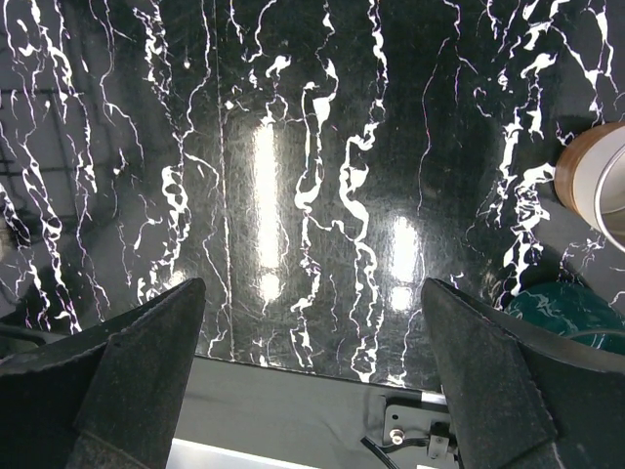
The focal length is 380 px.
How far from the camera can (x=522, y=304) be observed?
29.9 cm

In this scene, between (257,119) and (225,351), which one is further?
(225,351)

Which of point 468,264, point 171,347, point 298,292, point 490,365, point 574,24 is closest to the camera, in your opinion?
point 490,365

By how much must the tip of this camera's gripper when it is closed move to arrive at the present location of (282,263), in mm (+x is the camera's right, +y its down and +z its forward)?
(-29, 3, 207)

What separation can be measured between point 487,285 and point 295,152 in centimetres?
19.6

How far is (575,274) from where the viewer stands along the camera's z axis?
11.81 inches

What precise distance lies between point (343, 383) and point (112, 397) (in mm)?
324

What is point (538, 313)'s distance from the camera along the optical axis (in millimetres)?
277

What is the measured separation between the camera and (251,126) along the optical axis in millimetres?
324

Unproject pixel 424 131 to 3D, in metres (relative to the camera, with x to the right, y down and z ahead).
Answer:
(0.083, -0.083, 0.294)

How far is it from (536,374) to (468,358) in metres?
0.033

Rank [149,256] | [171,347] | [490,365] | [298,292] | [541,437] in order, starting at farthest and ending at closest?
[149,256], [298,292], [171,347], [490,365], [541,437]

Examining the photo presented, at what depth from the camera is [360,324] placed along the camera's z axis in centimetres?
35.7

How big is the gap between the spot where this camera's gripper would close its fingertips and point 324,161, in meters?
0.189

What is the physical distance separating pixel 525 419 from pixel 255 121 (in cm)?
29.6

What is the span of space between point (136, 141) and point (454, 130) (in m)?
0.280

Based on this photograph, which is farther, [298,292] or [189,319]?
[298,292]

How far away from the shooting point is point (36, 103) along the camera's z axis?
36.5 cm

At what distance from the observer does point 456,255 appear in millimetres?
317

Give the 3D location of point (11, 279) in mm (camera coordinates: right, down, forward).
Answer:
(-360, 49, 445)

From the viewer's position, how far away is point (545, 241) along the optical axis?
11.73 inches

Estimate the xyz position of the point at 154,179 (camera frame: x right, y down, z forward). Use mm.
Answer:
(-153, -56, 361)

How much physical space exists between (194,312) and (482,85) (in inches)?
10.05

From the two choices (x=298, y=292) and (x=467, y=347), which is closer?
(x=467, y=347)

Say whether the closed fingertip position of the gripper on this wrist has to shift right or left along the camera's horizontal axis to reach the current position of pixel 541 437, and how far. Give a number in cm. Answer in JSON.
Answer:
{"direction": "right", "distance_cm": 4.4}

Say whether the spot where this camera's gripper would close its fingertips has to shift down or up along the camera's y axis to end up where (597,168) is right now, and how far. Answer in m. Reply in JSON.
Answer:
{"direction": "up", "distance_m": 0.059}

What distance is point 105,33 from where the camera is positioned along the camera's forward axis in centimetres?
32.9
